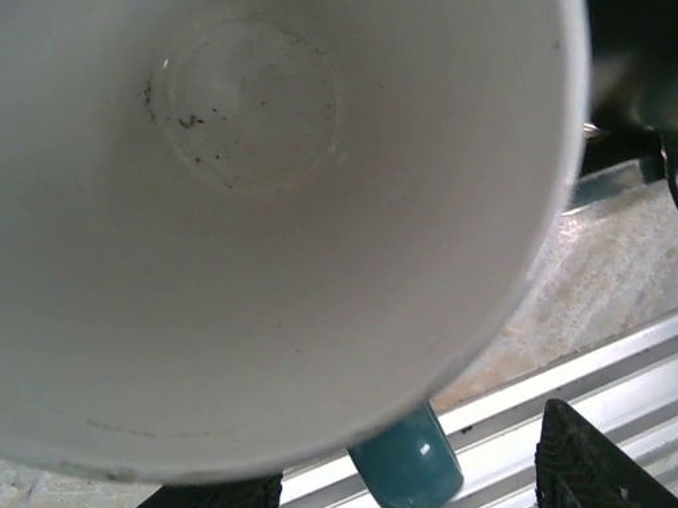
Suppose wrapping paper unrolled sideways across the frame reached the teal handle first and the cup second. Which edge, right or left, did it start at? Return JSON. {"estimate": "right"}
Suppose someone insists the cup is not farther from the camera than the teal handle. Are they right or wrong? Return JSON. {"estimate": "wrong"}
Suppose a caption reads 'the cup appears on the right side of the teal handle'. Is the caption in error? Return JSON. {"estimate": "yes"}
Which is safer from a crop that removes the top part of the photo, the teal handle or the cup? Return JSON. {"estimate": "the teal handle"}
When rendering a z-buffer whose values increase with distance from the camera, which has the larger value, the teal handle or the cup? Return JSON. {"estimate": "the cup"}
